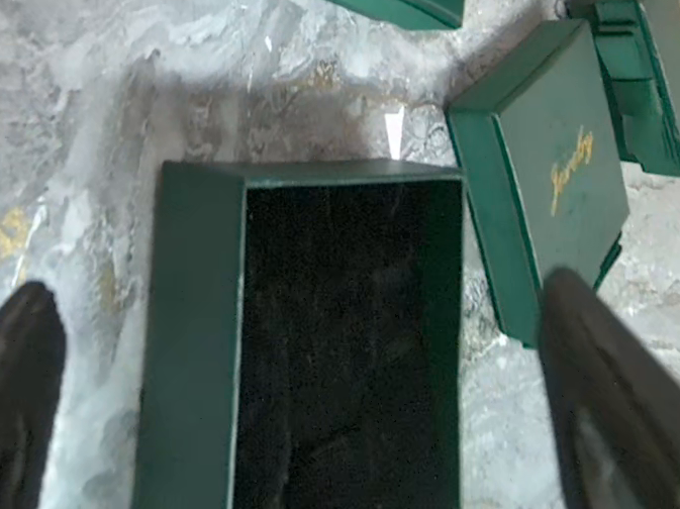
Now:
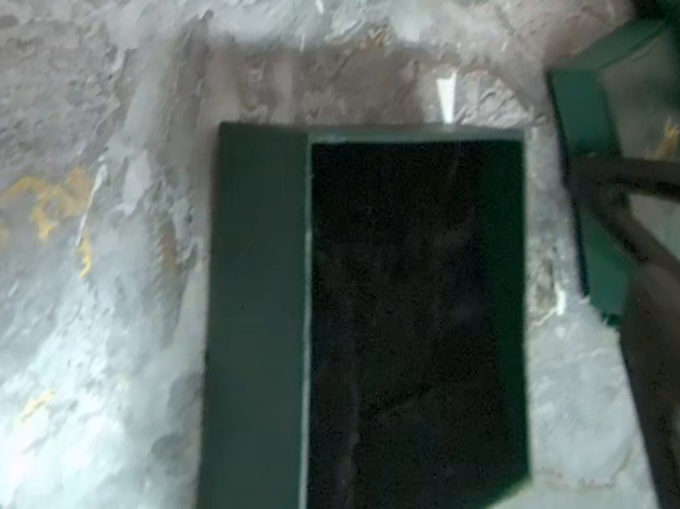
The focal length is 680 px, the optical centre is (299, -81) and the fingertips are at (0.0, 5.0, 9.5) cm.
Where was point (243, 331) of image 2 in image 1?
[176, 371]
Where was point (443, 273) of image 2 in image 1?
[380, 309]
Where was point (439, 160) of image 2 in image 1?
[379, 199]
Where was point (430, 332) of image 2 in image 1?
[366, 369]
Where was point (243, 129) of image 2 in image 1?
[185, 169]
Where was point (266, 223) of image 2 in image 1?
[201, 265]
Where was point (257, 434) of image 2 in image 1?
[187, 475]
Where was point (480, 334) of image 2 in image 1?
[415, 370]
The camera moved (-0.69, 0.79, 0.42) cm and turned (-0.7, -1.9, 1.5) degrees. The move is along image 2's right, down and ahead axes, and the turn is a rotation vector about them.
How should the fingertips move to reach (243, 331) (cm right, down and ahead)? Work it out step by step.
Match in image 1: (176, 371)
Lens distortion: small
With the camera's turn undone = (176, 371) rotated by (0.7, 1.9, -1.5) degrees = (212, 360)
Disparity in x = 212 - 243 = -31 px
Pixels from centre = 212 - 299 = -87 px
Depth = (focal length * move right - pixels from centre * move ahead) / disparity = (680 * (-0.69) - (-87) * 0.42) / (-31) = (-469.2 - (-36.54)) / (-31) = -432.66 / (-31) = 14.0 cm
Right of the camera ~ -1.1 cm
Down from the camera ~ 8.0 cm
From the fingertips = (right, down, depth) - fingertips = (-1.1, 8.0, 14.0) - (0.0, 5.0, 9.5) = (-1.1, 3.0, 4.5) cm
Between the fingers? no
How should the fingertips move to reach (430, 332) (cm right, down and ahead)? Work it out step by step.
Match in image 1: (366, 369)
Lens distortion: small
With the camera's turn undone = (366, 369) rotated by (0.7, 1.9, -1.5) degrees = (400, 357)
Disparity in x = 400 - 430 = -30 px
Pixels from centre = 400 - 299 = 101 px
Depth = (focal length * move right - pixels from centre * move ahead) / disparity = (680 * (-0.69) - 101 * 0.42) / (-30) = (-469.2 - 42.42) / (-30) = -511.62 / (-30) = 17.1 cm
Right of the camera ~ 3.3 cm
Down from the camera ~ 9.8 cm
From the fingertips = (right, down, depth) - fingertips = (3.3, 9.8, 17.1) - (0.0, 5.0, 9.5) = (3.3, 4.8, 7.6) cm
Between the fingers? no
